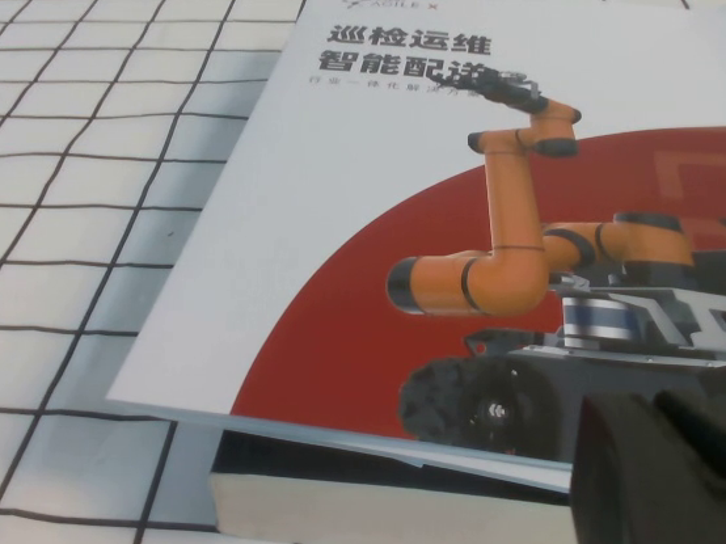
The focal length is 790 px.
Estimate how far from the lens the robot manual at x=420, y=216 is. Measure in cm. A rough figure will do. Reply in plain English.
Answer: The estimated depth of the robot manual at x=420, y=216 from the camera is 27 cm.
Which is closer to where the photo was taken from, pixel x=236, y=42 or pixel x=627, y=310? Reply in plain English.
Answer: Weighing pixel x=236, y=42 against pixel x=627, y=310 for camera distance, the nearer is pixel x=627, y=310.
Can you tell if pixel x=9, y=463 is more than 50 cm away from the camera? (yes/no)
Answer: No.
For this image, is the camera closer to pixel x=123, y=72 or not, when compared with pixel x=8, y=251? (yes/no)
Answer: No.
